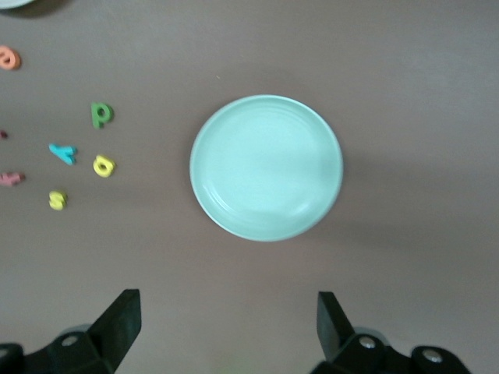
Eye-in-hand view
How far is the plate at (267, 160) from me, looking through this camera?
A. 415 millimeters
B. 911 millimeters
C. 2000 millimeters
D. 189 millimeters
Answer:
A
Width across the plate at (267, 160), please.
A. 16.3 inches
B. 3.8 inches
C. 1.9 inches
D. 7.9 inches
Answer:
D
